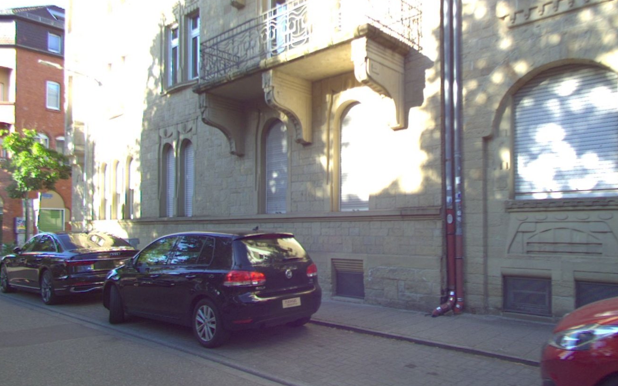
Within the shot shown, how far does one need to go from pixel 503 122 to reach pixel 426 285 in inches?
111

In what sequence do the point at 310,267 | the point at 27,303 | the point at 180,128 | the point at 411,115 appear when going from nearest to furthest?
the point at 310,267
the point at 411,115
the point at 27,303
the point at 180,128

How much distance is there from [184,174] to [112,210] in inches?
205

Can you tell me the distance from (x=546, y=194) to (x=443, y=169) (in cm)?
160

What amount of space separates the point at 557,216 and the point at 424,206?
202 centimetres

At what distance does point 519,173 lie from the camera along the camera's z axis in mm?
7223

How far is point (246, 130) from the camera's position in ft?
36.8

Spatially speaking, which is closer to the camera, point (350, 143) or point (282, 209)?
point (350, 143)

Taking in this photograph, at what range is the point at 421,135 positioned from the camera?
7857 mm

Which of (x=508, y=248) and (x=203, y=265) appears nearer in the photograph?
(x=203, y=265)

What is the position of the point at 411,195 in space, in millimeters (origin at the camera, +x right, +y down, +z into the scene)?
(1757, 44, 7953)

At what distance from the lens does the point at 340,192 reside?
30.7ft

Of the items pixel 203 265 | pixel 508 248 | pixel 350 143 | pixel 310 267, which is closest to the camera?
pixel 203 265

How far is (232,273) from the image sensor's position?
18.9 feet

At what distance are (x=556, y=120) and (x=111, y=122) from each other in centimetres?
1499

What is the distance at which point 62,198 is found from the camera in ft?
110

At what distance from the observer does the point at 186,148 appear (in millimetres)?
13493

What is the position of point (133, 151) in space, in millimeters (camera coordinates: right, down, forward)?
(-5768, -1334, 15966)

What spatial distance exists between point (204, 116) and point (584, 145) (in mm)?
8994

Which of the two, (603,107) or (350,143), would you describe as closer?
(603,107)

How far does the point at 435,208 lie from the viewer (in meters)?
7.51

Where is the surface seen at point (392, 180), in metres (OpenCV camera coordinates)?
(1.48, -0.21, 8.21)

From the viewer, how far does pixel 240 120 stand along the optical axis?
11228 mm
